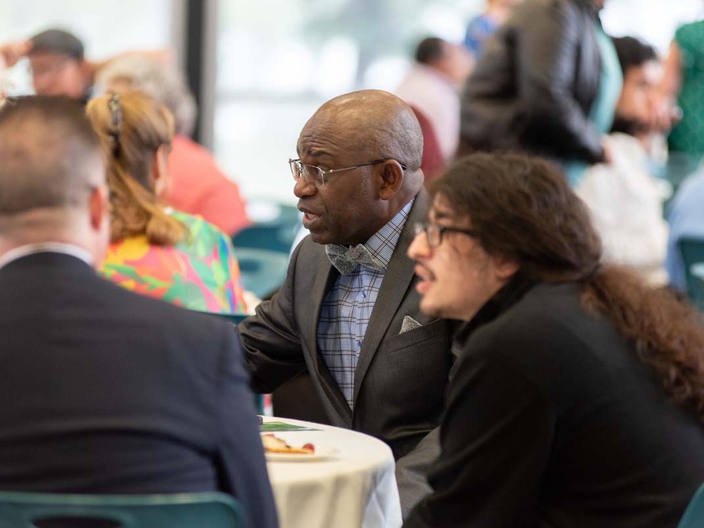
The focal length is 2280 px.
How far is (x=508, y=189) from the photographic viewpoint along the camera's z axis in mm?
3949

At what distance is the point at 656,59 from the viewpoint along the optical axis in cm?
1118

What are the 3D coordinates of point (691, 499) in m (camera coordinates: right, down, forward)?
(0.56, 0.39, 3.75)

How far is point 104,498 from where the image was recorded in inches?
105

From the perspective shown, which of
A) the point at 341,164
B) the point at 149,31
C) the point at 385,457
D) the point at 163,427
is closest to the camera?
the point at 163,427

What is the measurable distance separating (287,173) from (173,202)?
791cm

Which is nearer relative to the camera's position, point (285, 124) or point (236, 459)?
point (236, 459)

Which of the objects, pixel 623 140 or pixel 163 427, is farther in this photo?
pixel 623 140

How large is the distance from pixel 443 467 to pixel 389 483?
0.41 metres

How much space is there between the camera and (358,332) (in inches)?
201

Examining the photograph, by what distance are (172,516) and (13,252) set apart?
0.56 metres

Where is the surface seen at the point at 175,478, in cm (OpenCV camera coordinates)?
(-24, 29, 306)

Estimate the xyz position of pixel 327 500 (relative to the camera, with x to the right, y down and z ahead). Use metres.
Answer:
(-0.04, 0.41, 3.92)

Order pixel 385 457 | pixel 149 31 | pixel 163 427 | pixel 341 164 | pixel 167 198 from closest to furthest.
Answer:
1. pixel 163 427
2. pixel 385 457
3. pixel 341 164
4. pixel 167 198
5. pixel 149 31

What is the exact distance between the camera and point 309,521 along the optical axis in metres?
3.90

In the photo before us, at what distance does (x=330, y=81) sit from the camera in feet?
56.9

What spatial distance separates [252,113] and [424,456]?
12584 mm

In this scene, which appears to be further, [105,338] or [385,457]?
[385,457]

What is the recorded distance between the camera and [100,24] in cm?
1563

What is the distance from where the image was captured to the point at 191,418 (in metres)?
3.07

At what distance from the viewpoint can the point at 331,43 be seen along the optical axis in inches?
677

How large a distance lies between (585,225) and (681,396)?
39 centimetres

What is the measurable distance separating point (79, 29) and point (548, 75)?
734cm
